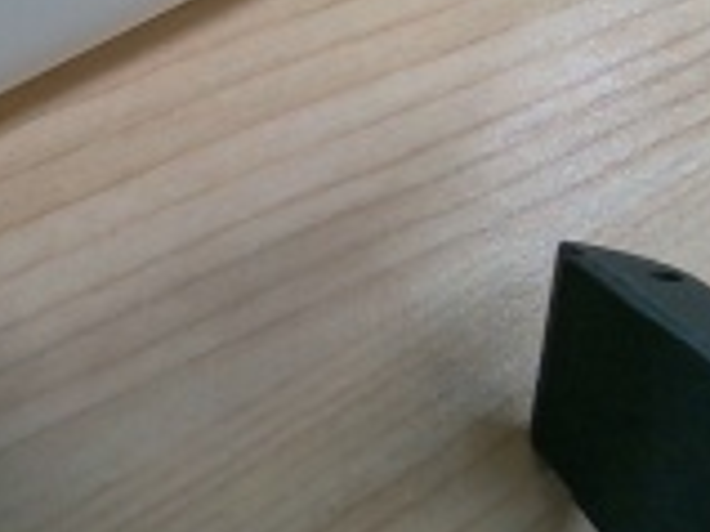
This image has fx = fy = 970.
Range to the surface at 180,306?
Close to 10.9 cm.
Is the surface at 319,444 nearer the camera than the surface at 328,55, or is it the reverse?
That's the surface at 319,444.
Find the distance between the surface at 368,462 and the surface at 180,306.
About 2.7 cm, straight-line.
Estimate how far from the lens the surface at 180,324 is.
It's about 10.8 cm away.
What distance is the surface at 622,216 from the camera at?
12.7 cm.
Depth reading at the surface at 649,333?
8.2 cm or so.
What's the depth to the surface at 368,462?
Looks like 10.5 cm.
If I drew a straight line from the surface at 622,216 to the surface at 180,324, how long would it be?
Roughly 5.6 cm in a straight line.
